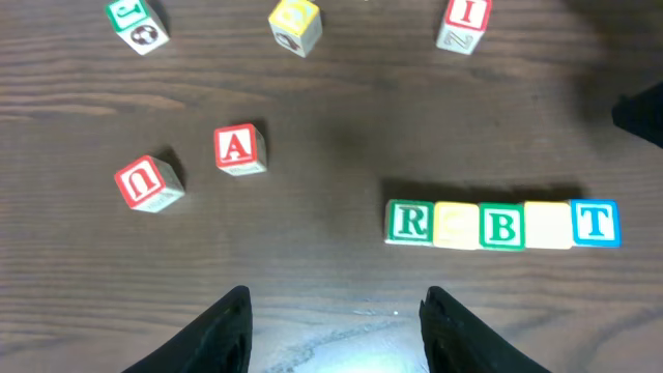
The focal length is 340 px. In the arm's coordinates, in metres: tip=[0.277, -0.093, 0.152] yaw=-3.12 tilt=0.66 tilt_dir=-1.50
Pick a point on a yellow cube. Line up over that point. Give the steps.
Yellow cube: at (457, 216)
Going straight down, the gripper lands at: (339, 274)
Offset right in the image ≈ 0.080 m
Offset up in the image ≈ 0.040 m
Image right, in the arm's axes = (cos(yaw), sin(yaw)) = (cos(-3.12), sin(-3.12)) = (-1.000, -0.022)
Image up, in the arm's axes = (-sin(yaw), cos(yaw)) = (0.022, -1.000)
Move = offset right · image right + offset up · image up = 0.080 · (-1.000, -0.022) + 0.040 · (0.022, -1.000) = (-0.079, -0.042) m
Goal = tip + move = (0.277, -0.093) + (-0.079, -0.042) = (0.198, -0.135) m
Distance to move = √((-0.079)² + (-0.042)²) = 0.089 m
Lined up to begin with (within 0.02 m)? 0.089 ≥ 0.02, so no
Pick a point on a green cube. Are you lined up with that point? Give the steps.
Green cube: at (502, 216)
Going straight down, the gripper lands at: (339, 274)
Offset right in the image ≈ 0.111 m
Offset up in the image ≈ 0.041 m
Image right, in the arm's axes = (cos(yaw), sin(yaw)) = (cos(-3.12), sin(-3.12)) = (-1.000, -0.022)
Image up, in the arm's axes = (-sin(yaw), cos(yaw)) = (0.022, -1.000)
Move = offset right · image right + offset up · image up = 0.111 · (-1.000, -0.022) + 0.041 · (0.022, -1.000) = (-0.110, -0.043) m
Goal = tip + move = (0.277, -0.093) + (-0.110, -0.043) = (0.167, -0.136) m
Distance to move = √((-0.110)² + (-0.043)²) = 0.118 m
Lined up (within 0.02 m)? 0.118 ≥ 0.02, so no
